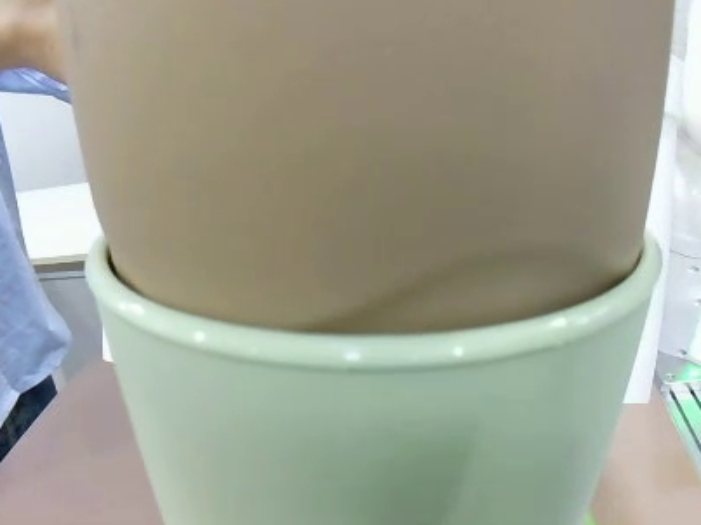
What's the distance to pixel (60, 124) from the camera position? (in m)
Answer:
2.043 metres
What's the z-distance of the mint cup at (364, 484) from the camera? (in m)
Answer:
0.067 metres
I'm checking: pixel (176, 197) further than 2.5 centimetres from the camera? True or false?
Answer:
True
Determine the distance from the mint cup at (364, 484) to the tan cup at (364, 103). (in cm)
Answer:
4.1 centimetres
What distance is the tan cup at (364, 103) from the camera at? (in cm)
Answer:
5.5 centimetres
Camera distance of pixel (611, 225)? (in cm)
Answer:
6.7 centimetres
